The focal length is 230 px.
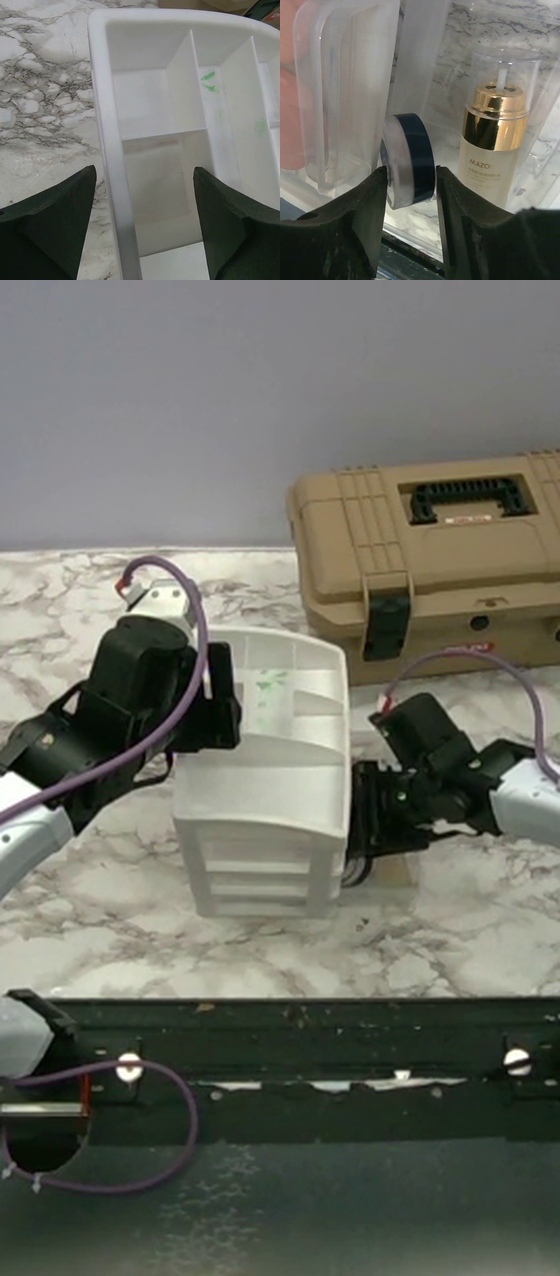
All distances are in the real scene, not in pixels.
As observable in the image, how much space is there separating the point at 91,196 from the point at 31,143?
26.0cm

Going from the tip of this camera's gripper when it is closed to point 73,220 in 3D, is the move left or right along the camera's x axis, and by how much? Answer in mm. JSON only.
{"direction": "left", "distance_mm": 34}

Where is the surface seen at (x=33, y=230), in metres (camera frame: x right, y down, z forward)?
(-0.034, 0.029, 0.074)

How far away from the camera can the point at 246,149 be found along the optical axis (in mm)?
183

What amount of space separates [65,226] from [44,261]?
0.019 m

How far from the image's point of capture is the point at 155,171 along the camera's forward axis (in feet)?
0.588

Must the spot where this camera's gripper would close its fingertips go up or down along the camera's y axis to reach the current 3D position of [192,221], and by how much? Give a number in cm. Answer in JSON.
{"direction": "down", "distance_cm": 4.4}

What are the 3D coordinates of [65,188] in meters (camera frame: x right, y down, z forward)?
(-0.034, 0.022, 0.105)

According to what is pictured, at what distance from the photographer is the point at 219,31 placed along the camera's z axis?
0.518 feet

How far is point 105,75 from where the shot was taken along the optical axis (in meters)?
0.124

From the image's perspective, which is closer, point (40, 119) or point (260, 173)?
point (260, 173)

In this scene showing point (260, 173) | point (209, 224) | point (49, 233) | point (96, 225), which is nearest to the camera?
point (49, 233)

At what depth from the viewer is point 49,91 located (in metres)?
0.373

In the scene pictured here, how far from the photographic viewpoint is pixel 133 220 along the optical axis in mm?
113

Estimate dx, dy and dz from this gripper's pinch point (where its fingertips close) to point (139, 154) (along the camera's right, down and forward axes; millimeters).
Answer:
(-3, -9, 29)

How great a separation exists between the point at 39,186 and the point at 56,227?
0.291 meters

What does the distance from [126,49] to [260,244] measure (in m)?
0.146

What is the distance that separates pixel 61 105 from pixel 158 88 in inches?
9.19

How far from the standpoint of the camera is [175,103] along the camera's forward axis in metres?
0.183

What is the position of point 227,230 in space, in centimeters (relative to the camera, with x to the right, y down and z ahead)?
(3.2, 3.3, 8.1)

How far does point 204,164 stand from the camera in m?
0.160

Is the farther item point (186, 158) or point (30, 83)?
point (30, 83)

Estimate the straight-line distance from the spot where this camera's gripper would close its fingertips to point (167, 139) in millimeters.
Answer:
44

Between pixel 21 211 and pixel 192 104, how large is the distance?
12.4cm

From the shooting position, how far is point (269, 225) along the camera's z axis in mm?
51

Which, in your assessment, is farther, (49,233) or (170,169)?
(170,169)

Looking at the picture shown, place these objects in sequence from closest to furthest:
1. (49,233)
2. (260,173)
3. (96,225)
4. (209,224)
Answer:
(49,233) → (209,224) → (260,173) → (96,225)
